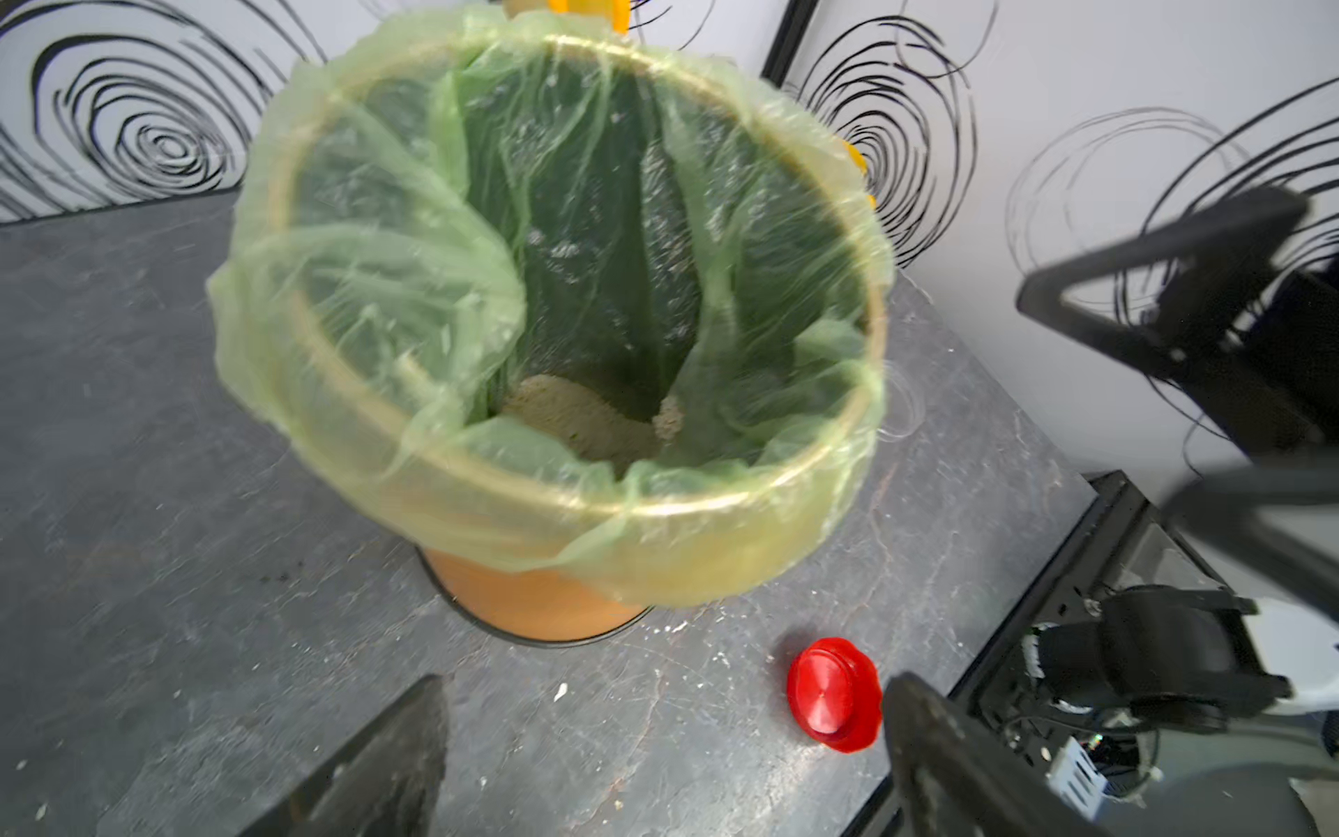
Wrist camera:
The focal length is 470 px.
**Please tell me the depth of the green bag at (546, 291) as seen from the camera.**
Estimated at 32.0 cm.

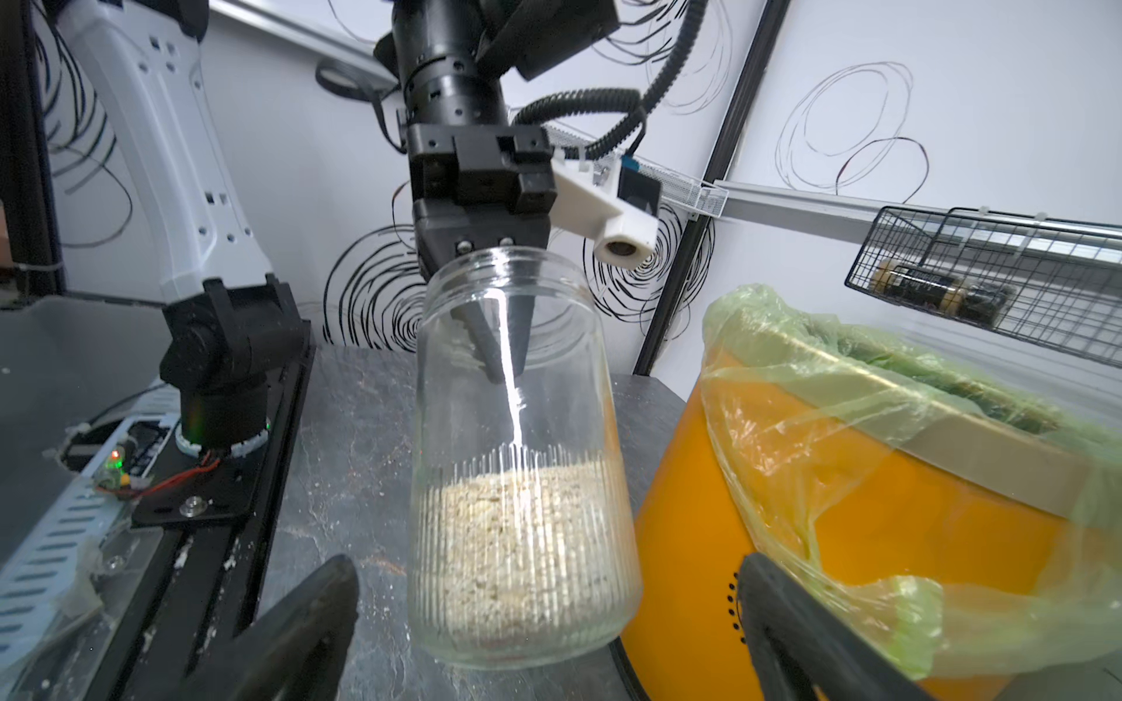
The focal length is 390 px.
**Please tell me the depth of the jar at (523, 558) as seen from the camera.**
Estimated at 10.9 cm.

